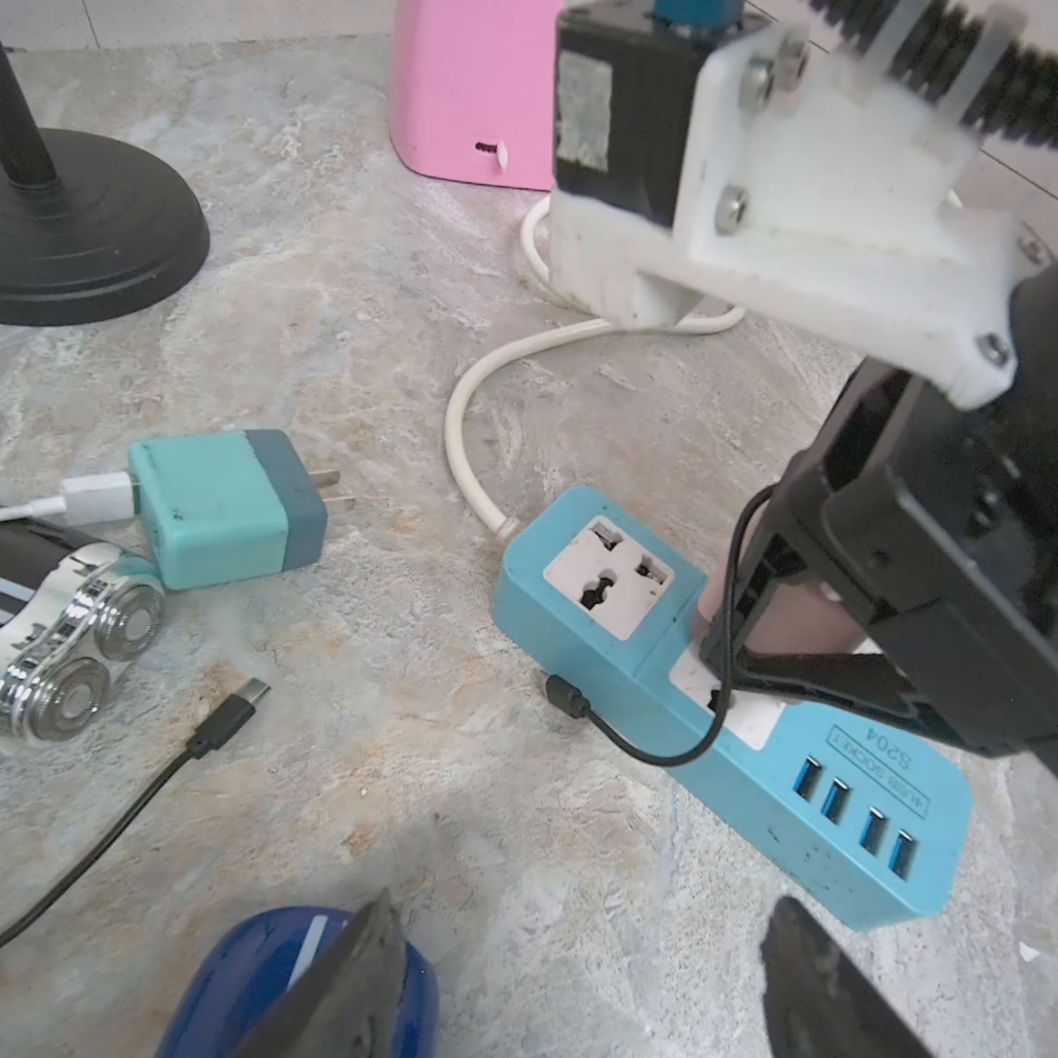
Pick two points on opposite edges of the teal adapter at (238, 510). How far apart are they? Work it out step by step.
True size ~ 4.4 cm
Opposite edges: (226, 433), (249, 577)
Size in the image = sqrt((249 - 226)**2 + (577 - 433)**2) = 146 px
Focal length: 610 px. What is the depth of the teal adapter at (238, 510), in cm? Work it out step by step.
Distance = focal length * true size / size in the image = 610 * 4.4 / 146 = 18.4 cm
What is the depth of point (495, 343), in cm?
30.2
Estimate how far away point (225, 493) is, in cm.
18.6
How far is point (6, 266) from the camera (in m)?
0.235
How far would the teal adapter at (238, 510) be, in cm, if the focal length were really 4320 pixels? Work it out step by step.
Distance = focal length * true size / size in the image = 4320 * 4.4 / 146 = 130.2 cm
